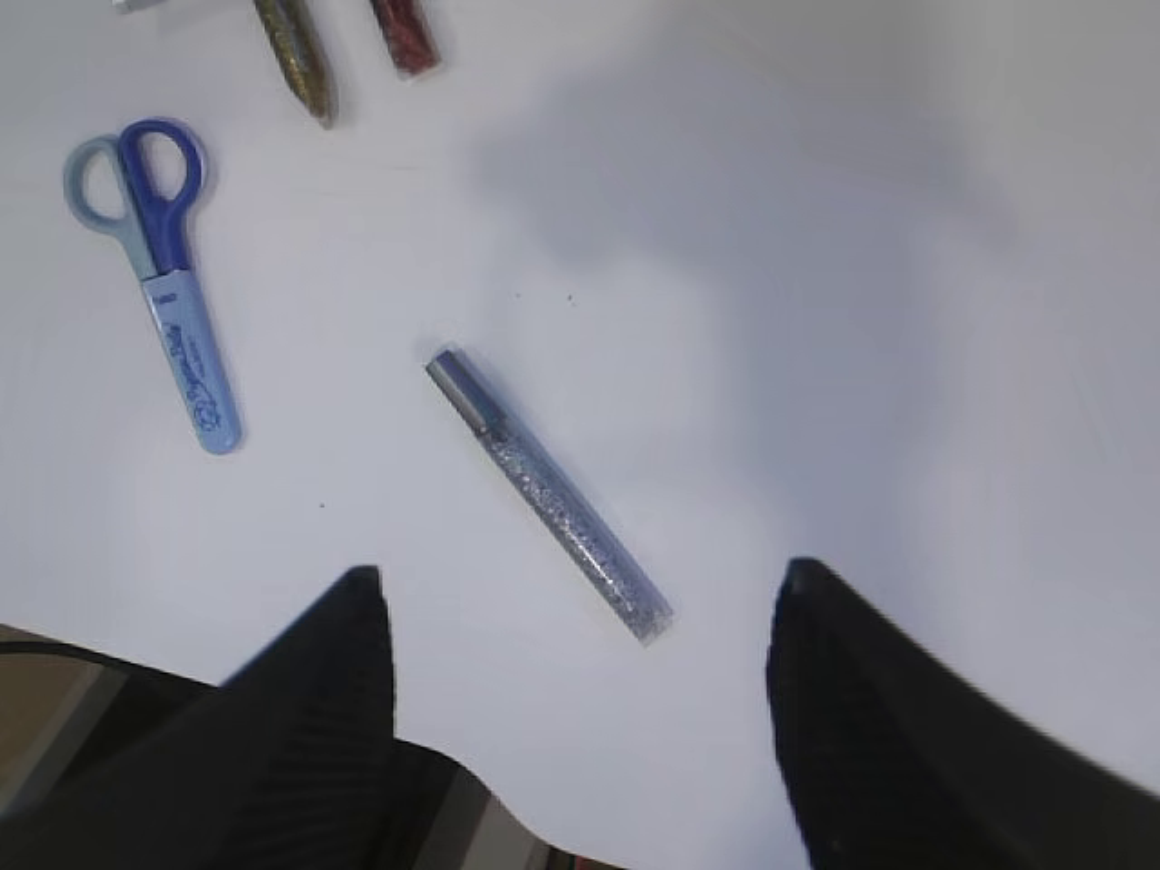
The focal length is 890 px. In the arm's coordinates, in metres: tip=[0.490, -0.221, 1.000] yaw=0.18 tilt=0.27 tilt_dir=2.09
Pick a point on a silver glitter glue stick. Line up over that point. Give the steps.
Silver glitter glue stick: pixel (570, 517)
Where the gripper would land: (615, 374)
Offset right in the image ≈ -0.015 m
Offset up in the image ≈ -0.051 m
Image right, in the arm's axes = (cos(yaw), sin(yaw)) = (cos(0.18), sin(0.18)) = (0.984, 0.179)
Image up, in the arm's axes = (-sin(yaw), cos(yaw)) = (-0.179, 0.984)
Move = offset right × image right + offset up × image up = -0.015 × (0.984, 0.179) + (-0.051) × (-0.179, 0.984) = (-0.006, -0.053) m
New position = tip + move = (0.490, -0.221) + (-0.006, -0.053) = (0.484, -0.274) m
Distance to move = √((-0.006)² + (-0.053)²) = 0.053 m
Already lined up (within 0.02 m)? 0.053 ≥ 0.02, so no
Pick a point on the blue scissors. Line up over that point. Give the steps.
Blue scissors: pixel (151, 227)
Where the gripper would land: (615, 374)
Offset right in the image ≈ -0.169 m
Offset up in the image ≈ 0.051 m
Image right, in the arm's axes = (cos(yaw), sin(yaw)) = (cos(0.18), sin(0.18)) = (0.984, 0.179)
Image up, in the arm's axes = (-sin(yaw), cos(yaw)) = (-0.179, 0.984)
Move = offset right × image right + offset up × image up = -0.169 × (0.984, 0.179) + 0.051 × (-0.179, 0.984) = (-0.175, 0.020) m
New position = tip + move = (0.490, -0.221) + (-0.175, 0.020) = (0.315, -0.201) m
Distance to move = √((-0.175)² + 0.020²) = 0.176 m
Already lined up (within 0.02 m)? 0.176 ≥ 0.02, so no
